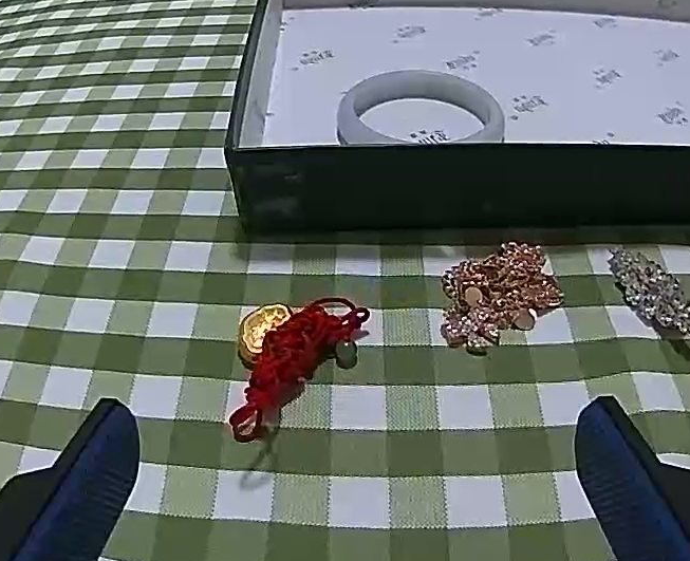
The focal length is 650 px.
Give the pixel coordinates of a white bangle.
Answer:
[424, 109]

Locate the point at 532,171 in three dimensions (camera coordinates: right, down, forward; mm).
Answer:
(61, -35, 206)

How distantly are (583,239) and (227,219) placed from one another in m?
0.128

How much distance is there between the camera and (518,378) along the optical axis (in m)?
0.181

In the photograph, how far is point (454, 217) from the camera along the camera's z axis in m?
0.221

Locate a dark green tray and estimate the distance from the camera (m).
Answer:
[570, 186], 0.211 m

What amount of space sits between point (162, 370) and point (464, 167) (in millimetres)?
113

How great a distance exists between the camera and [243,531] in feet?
0.492

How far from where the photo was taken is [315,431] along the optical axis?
0.171 meters

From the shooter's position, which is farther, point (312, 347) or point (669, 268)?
point (669, 268)

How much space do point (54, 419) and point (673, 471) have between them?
0.519 ft

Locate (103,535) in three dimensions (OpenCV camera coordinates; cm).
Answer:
(-3.9, 4.2, 9.5)

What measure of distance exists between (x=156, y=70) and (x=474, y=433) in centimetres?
24.9

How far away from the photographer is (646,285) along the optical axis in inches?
7.70

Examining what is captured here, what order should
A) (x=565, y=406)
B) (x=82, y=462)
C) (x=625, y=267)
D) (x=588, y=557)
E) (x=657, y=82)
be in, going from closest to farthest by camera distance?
1. (x=82, y=462)
2. (x=588, y=557)
3. (x=565, y=406)
4. (x=625, y=267)
5. (x=657, y=82)

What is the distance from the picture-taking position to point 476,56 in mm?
316

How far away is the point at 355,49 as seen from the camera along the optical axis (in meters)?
0.322

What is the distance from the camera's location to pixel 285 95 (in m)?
0.290

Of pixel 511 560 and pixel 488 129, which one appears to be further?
pixel 488 129
